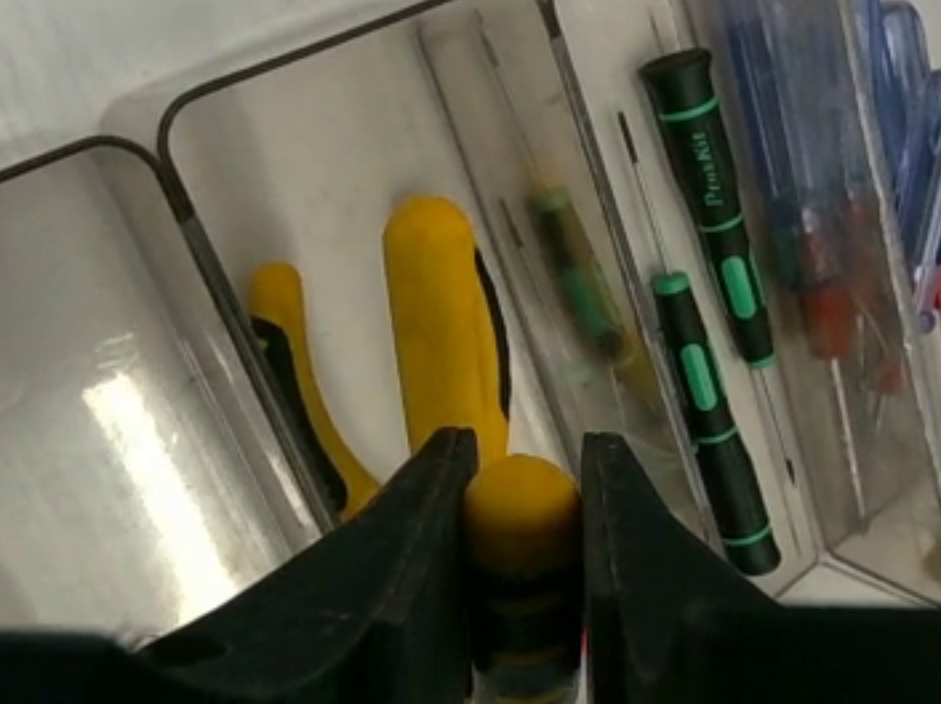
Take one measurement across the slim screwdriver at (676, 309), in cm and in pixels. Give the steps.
Real size ≈ 14.4 cm
Opposite edges: (618, 119), (758, 575)
Size in pixels = sqrt((758 - 618)^2 + (575 - 119)^2) = 477 px
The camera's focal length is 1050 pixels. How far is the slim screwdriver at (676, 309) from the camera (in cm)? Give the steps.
Distance from the camera = focal length * real size / size in pixels = 1050 * 14.4 / 477 = 31.7 cm
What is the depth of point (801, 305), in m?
0.32
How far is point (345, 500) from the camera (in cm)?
24.0
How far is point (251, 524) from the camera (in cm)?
24.6
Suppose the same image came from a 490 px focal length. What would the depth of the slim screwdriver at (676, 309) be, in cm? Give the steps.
Distance from the camera = focal length * real size / size in pixels = 490 * 14.4 / 477 = 14.8 cm
